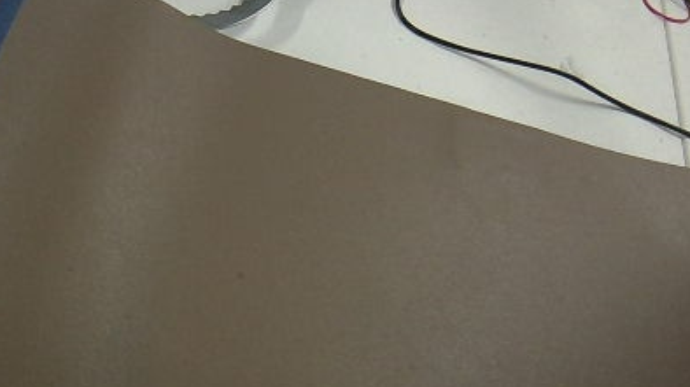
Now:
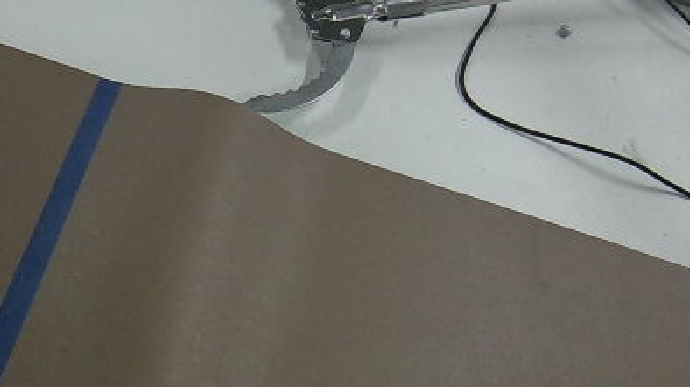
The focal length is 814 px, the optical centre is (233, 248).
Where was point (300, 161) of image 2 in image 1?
[213, 52]
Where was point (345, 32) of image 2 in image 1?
out of view
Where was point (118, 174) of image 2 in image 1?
[26, 63]
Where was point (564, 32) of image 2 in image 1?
out of view
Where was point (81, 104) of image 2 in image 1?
out of view
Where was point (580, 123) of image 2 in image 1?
[517, 42]
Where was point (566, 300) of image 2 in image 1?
[481, 179]
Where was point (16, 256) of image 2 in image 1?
out of view
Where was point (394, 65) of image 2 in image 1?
out of view
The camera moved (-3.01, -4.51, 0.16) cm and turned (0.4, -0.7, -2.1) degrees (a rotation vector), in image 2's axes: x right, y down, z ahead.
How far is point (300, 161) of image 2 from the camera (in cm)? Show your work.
Same point in image 1: (213, 52)
Lens distortion: small
With the camera's turn undone = (213, 52) rotated by (-0.4, 0.7, 2.1) degrees = (230, 58)
Disparity in y = 58 - 161 = -103 px
Pixels from centre = 58 - 248 = -190 px
Depth = (focal length · move down - pixels from centre · move ahead) / disparity = (814 · (-4.51) - (-190) · 0.16) / (-103) = (-3671.14 - (-30.4)) / (-103) = -3640.74 / (-103) = 35.3 cm
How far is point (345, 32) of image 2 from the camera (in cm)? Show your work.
Same point in image 1: out of view, so can't triangulate
Depth by eye ≈ 52.3 cm
